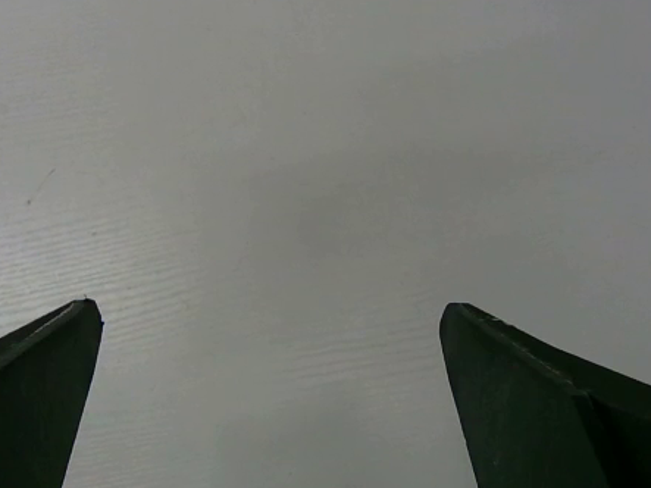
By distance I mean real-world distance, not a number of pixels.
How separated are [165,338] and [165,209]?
6.1 centimetres

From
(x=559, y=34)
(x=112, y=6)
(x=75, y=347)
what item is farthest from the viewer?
(x=559, y=34)

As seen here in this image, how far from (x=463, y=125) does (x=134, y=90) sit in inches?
6.56

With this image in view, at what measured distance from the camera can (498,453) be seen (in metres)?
0.116

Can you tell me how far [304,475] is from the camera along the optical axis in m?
0.241

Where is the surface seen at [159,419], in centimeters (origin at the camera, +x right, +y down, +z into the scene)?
(-7.0, 7.5, 24.1)

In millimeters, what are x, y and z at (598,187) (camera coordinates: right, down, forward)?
(132, -28, 293)

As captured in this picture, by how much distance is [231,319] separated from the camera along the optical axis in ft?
0.841

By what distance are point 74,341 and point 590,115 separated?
0.274 m

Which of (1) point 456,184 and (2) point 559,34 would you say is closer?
(1) point 456,184

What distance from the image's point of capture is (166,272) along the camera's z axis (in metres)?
0.259

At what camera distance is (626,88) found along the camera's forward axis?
311 millimetres

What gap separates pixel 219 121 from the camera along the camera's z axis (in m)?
0.284

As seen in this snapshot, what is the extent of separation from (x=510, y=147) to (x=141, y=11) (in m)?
0.204

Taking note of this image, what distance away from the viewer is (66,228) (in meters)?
0.260

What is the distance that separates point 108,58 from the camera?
0.288 metres

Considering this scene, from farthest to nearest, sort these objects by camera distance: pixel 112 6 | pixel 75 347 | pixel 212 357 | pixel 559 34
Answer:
pixel 559 34
pixel 112 6
pixel 212 357
pixel 75 347

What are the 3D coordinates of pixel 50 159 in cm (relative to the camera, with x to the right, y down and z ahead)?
(-13.4, -4.1, 26.9)

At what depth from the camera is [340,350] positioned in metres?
0.258

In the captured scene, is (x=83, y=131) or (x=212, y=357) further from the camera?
(x=83, y=131)

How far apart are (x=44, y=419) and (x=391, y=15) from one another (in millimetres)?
270

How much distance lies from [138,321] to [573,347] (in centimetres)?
19.4
